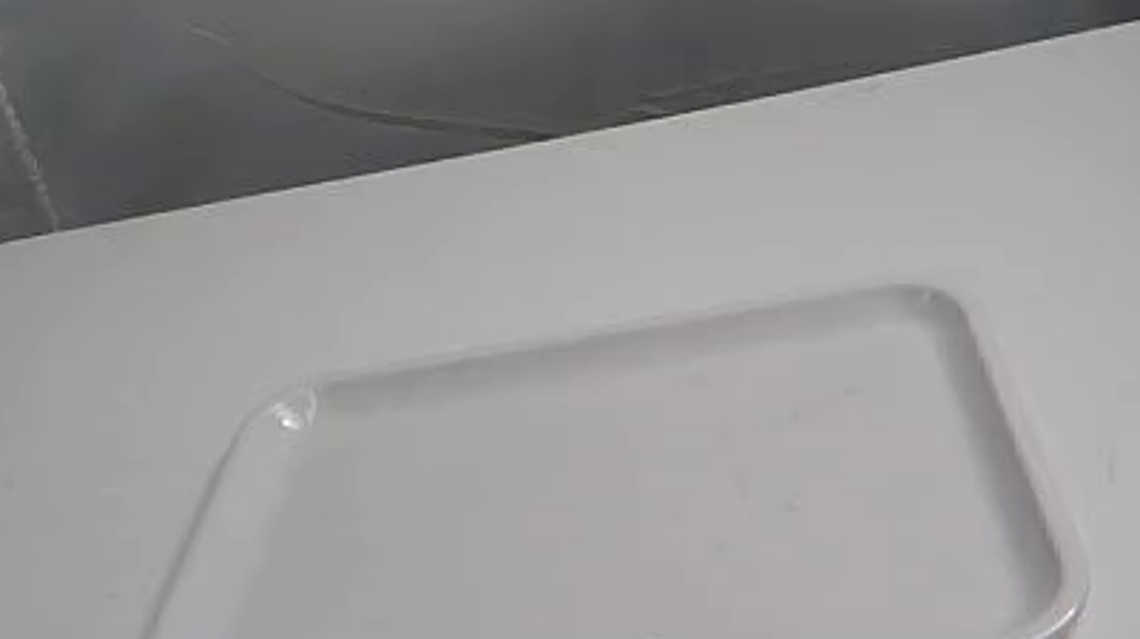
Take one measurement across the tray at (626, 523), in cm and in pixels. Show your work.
Real span: about 27.3 cm
Opposite edges: (158, 600), (1034, 461)
Span in the image = sqrt((1034 - 158)^2 + (600 - 461)^2) = 887 px
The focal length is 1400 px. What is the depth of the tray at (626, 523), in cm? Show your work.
Depth = focal length * real span / span in the image = 1400 * 27.3 / 887 = 43.1 cm
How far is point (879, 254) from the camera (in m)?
0.564
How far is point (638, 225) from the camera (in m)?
0.620
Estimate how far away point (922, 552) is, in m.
0.406
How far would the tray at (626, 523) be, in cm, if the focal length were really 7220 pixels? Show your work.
Depth = focal length * real span / span in the image = 7220 * 27.3 / 887 = 222.2 cm
